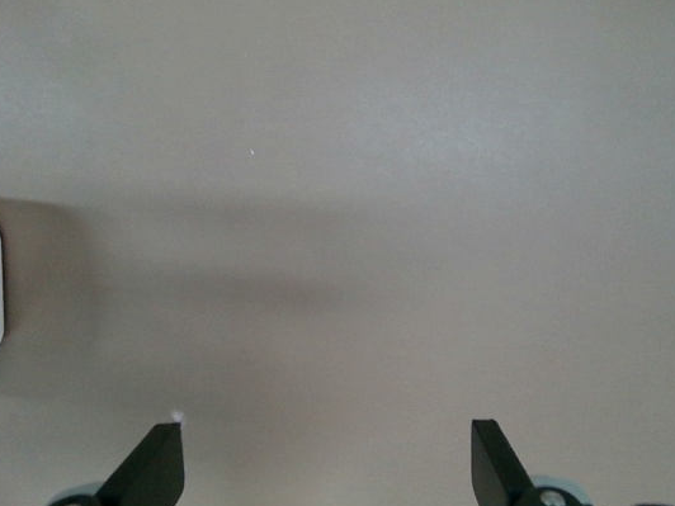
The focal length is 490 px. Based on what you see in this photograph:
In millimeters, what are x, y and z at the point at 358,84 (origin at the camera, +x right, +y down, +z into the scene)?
(24, -193, 560)

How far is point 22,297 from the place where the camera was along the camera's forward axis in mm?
631

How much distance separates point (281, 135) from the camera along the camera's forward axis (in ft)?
1.89

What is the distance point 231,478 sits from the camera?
659 mm

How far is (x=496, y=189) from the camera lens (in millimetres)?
570

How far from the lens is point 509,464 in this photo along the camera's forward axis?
11.6 centimetres

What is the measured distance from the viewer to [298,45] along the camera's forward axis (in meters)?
0.56

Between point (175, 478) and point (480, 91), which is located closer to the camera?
point (175, 478)

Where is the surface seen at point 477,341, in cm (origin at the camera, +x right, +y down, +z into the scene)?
(17.5, 11.1, 60.4)

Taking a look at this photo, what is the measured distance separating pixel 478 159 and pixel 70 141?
1.584ft

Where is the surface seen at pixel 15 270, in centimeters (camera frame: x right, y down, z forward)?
(-40.0, 2.2, 62.5)

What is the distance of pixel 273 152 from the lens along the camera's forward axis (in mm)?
580

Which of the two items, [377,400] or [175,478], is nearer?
[175,478]

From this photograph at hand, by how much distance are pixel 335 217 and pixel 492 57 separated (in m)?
0.26

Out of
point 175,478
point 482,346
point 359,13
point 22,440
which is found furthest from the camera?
point 22,440

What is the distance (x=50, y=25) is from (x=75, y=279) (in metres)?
0.30

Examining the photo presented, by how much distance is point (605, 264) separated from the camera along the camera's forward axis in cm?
57.7

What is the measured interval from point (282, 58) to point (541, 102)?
300mm

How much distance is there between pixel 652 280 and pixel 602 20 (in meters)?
0.31

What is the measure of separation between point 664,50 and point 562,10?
0.12 metres

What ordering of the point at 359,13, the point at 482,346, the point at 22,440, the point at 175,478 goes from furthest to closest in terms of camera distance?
the point at 22,440 > the point at 482,346 > the point at 359,13 > the point at 175,478

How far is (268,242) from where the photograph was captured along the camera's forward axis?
1.965ft

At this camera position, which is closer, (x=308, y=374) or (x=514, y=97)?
(x=514, y=97)
